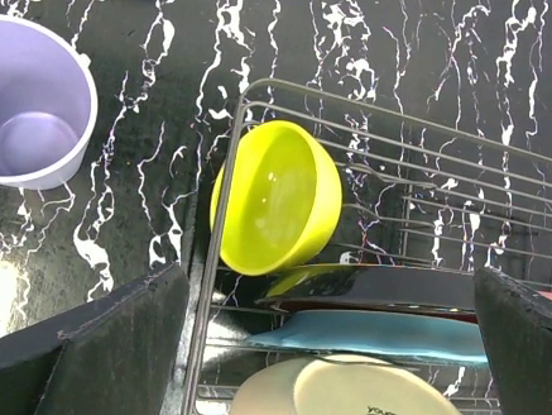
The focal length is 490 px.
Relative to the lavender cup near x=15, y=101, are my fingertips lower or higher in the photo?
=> Lower
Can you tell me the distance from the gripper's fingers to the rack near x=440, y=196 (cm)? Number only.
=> 37.7
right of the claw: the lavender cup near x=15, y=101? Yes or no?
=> No
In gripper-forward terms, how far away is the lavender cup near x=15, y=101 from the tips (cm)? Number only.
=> 18.8
